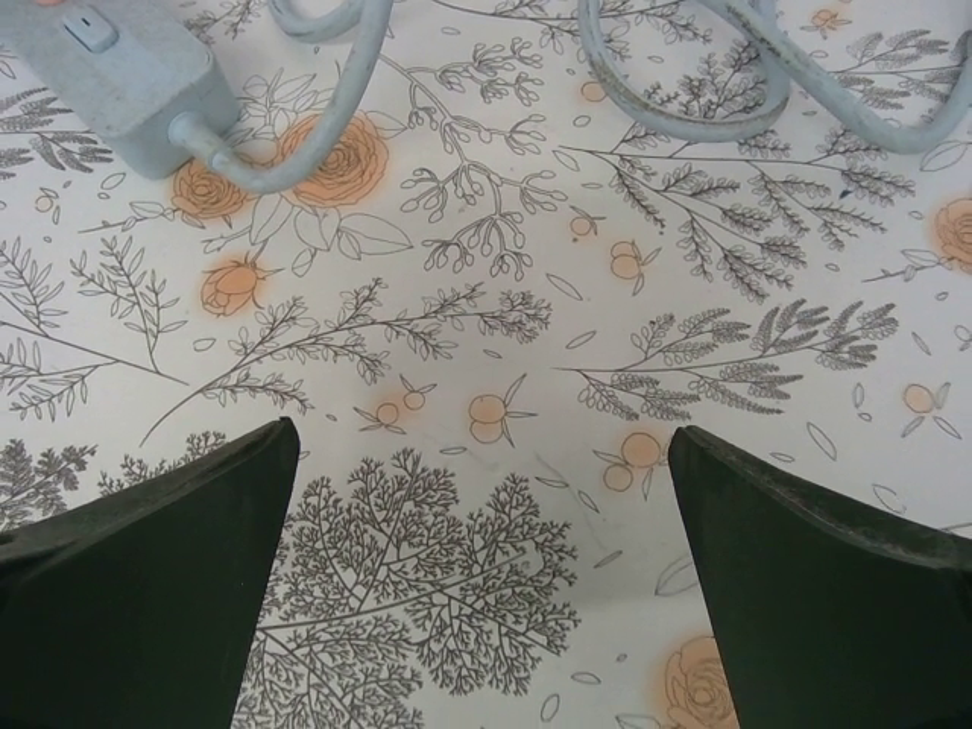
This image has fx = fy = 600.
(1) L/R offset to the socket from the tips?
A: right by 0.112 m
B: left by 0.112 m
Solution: B
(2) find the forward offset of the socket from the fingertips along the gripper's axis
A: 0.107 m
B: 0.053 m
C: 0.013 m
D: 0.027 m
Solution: A
